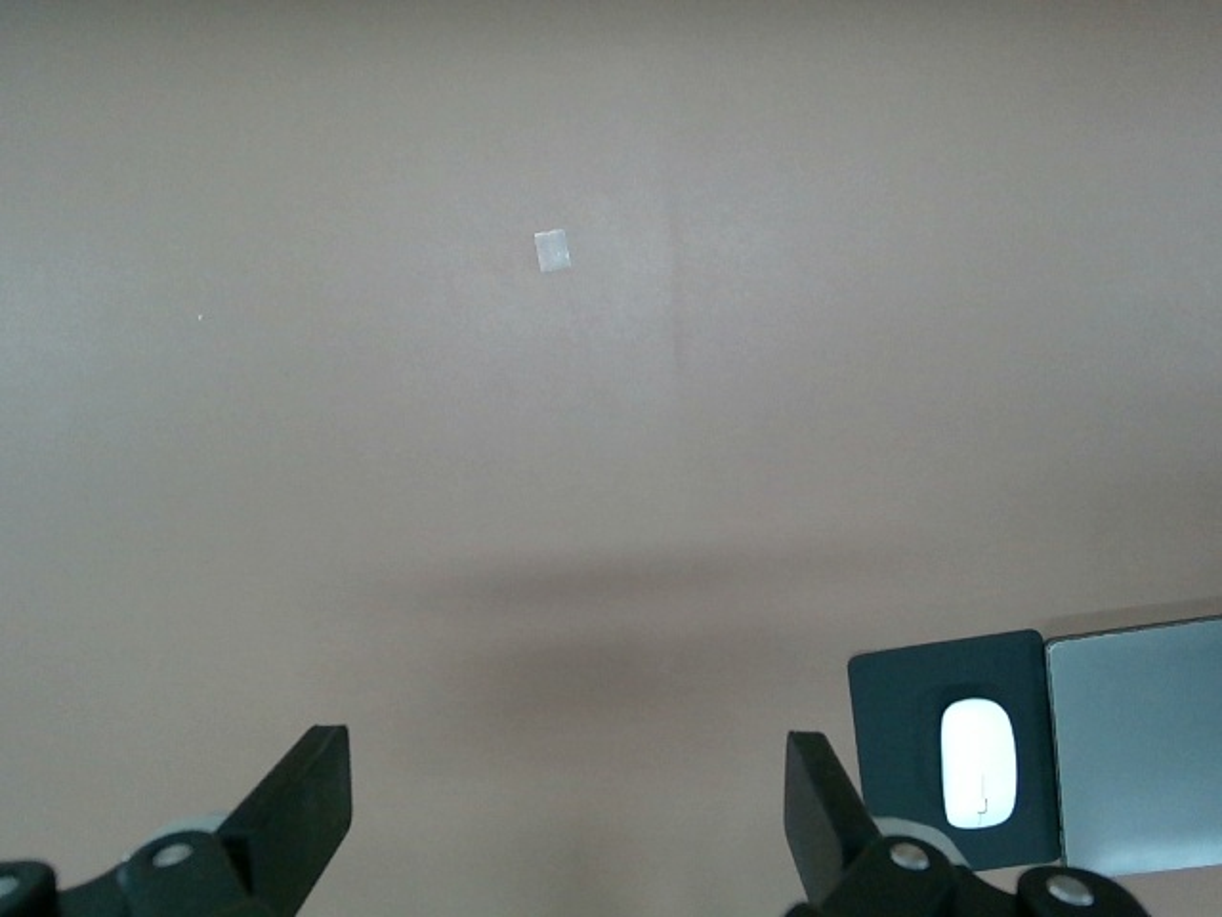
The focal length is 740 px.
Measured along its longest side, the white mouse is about 11.2 cm.
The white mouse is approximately 6.1 cm in width.
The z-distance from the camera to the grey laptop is 60.8 cm.
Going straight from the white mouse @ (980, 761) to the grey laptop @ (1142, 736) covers 13.8 cm.
